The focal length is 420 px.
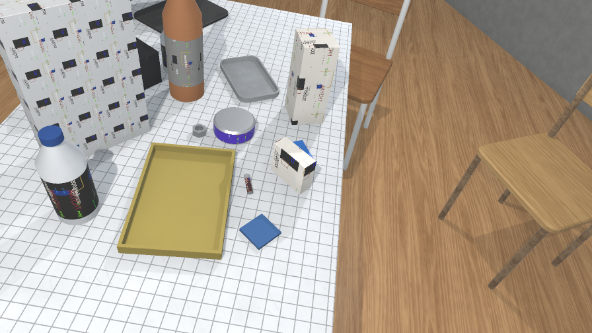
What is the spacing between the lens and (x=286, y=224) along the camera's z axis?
745mm

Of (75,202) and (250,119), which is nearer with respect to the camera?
(75,202)

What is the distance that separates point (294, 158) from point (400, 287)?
121.7 centimetres

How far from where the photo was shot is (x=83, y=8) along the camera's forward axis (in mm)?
622

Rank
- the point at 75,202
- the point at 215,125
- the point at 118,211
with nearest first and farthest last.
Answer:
1. the point at 75,202
2. the point at 118,211
3. the point at 215,125

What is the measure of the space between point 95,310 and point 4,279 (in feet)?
0.471

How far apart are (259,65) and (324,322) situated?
664 mm

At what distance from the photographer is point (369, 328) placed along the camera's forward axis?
1.625 meters

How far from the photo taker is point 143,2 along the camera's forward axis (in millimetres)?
1212

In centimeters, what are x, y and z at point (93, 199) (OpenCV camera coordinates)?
(-32.6, 5.4, 68.4)

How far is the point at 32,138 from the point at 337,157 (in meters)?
0.592

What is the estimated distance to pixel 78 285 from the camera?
0.621 meters

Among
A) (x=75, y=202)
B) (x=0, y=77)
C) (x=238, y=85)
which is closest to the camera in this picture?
(x=75, y=202)

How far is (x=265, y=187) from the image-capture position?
2.615ft

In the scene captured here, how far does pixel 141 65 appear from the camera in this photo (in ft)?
2.955

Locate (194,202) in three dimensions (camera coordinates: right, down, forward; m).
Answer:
(-0.179, 0.063, 0.748)

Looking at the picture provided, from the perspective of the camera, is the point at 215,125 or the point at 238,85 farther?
the point at 238,85

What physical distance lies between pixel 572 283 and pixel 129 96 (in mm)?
2011

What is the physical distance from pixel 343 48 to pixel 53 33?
761mm

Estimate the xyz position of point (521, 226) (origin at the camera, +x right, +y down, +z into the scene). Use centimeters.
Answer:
(111.0, 29.4, 208.9)

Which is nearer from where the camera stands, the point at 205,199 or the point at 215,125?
the point at 205,199

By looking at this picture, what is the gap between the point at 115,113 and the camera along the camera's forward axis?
2.542ft

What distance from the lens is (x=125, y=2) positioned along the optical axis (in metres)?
0.660
